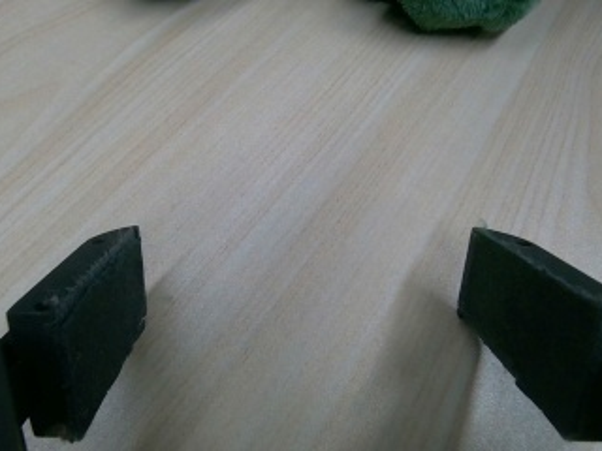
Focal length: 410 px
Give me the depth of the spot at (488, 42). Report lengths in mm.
roughly 158 millimeters
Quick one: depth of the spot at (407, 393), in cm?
roughly 9.6 centimeters
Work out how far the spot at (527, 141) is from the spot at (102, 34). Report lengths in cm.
roughly 15.4 centimeters
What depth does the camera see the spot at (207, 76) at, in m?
roughly 0.140 meters
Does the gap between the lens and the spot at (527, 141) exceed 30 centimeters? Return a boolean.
false
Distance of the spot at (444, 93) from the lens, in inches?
roughly 5.7 inches
